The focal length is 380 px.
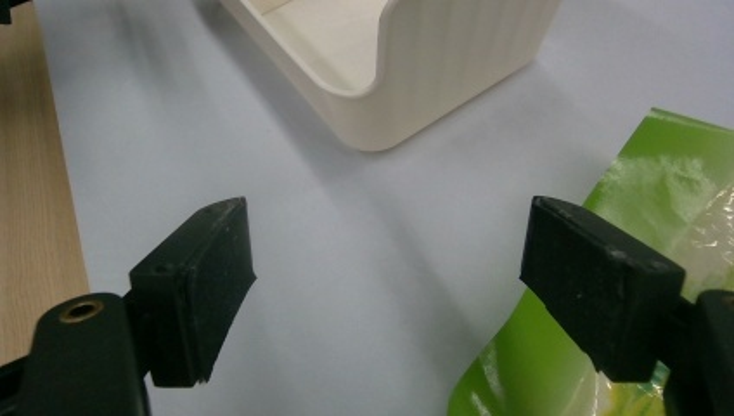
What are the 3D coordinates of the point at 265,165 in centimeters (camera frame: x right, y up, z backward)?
(-5.4, 2.3, -20.3)

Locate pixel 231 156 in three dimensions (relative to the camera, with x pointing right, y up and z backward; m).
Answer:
(-0.076, 0.028, -0.210)

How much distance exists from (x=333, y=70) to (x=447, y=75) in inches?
3.58

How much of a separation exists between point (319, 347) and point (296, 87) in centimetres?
14.8

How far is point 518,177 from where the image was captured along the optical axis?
0.18m

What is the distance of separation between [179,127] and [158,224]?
69 mm

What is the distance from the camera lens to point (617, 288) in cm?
6.7

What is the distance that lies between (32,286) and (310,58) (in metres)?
0.20

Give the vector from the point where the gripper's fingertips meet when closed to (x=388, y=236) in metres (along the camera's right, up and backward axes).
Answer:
(0.001, -0.007, -0.059)

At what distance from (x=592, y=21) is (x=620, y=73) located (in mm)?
48

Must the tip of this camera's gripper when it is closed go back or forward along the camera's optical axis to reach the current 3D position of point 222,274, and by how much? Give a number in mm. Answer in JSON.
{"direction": "back", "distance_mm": 33}

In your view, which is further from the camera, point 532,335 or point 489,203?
point 489,203

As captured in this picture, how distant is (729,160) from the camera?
0.13 m

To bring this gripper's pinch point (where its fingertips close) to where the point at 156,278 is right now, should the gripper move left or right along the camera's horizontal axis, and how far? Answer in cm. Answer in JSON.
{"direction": "left", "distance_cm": 4.4}

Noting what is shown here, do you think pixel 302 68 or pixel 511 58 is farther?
pixel 511 58

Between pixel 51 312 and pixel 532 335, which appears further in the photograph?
pixel 532 335

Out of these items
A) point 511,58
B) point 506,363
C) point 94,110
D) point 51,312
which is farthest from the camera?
point 94,110

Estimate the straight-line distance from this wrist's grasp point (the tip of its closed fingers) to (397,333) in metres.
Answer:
0.06

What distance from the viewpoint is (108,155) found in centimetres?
22.5

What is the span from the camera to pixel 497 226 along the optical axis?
16.7 cm

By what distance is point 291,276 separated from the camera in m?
0.17

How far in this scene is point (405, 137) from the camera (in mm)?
192

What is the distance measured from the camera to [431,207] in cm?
17.7

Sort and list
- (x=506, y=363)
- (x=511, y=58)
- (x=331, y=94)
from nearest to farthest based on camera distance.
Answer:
(x=506, y=363) < (x=331, y=94) < (x=511, y=58)

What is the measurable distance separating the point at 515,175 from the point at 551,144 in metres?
0.03

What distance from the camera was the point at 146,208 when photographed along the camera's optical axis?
19.9cm

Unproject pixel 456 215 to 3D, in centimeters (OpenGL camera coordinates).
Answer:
(4.1, -0.4, -17.3)
